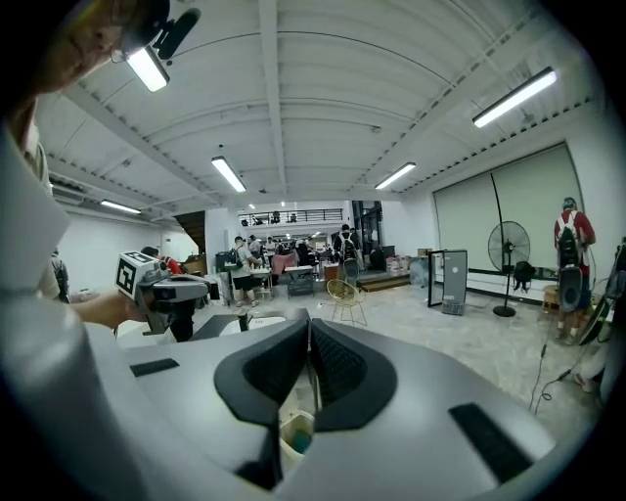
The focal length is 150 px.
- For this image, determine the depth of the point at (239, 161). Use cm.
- About 230.7cm.
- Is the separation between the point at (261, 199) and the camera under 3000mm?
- No.
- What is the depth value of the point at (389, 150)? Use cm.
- About 220.2cm.
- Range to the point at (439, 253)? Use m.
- About 2.160m.
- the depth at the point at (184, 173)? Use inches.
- About 83.4in.
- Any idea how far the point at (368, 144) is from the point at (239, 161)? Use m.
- About 2.280m.
